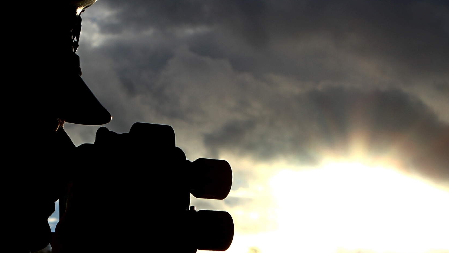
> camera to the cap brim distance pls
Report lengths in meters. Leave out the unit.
0.651
